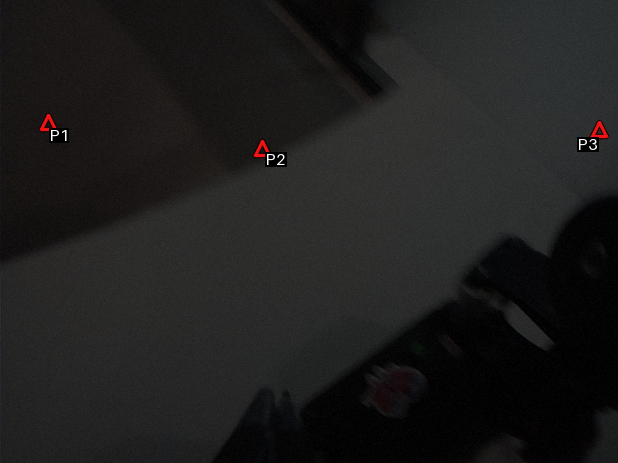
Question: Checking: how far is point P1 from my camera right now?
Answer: Approx. 126.0 cm

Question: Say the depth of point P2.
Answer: Approx. 138.9 cm

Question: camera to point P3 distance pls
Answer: Approx. 99.1 cm

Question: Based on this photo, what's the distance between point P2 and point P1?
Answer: Approx. 60.9 cm

